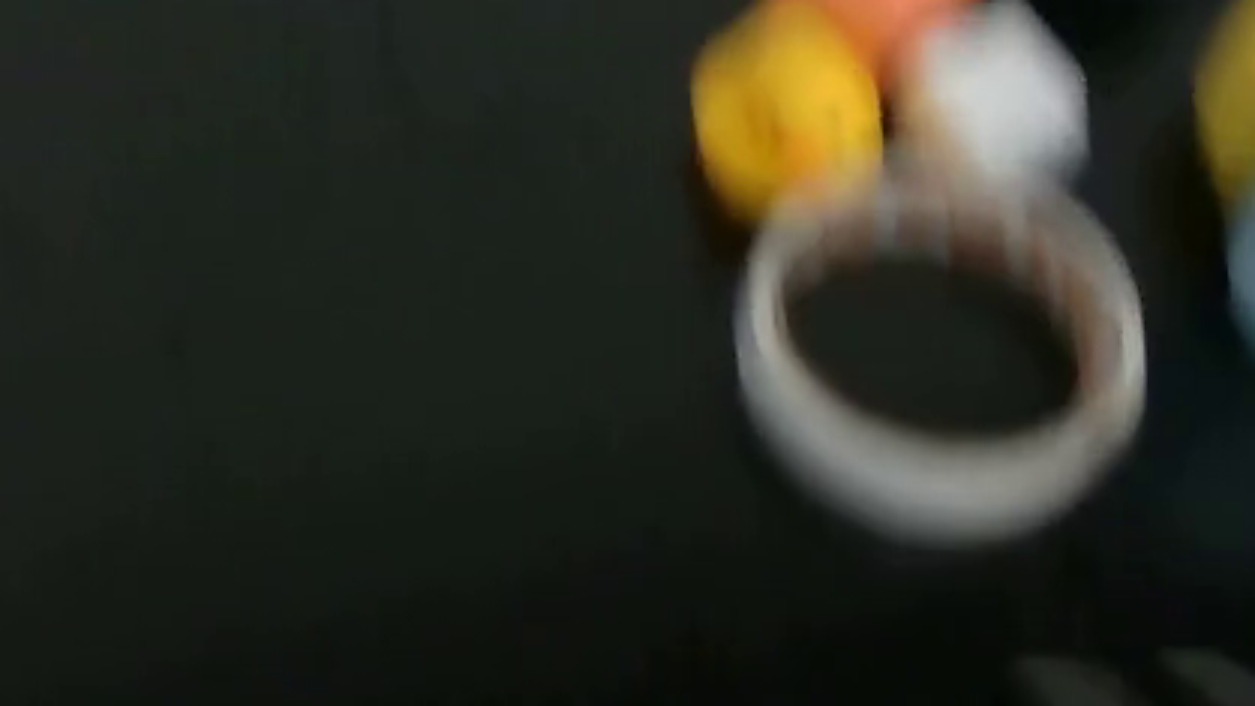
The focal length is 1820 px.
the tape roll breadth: 0.10 metres
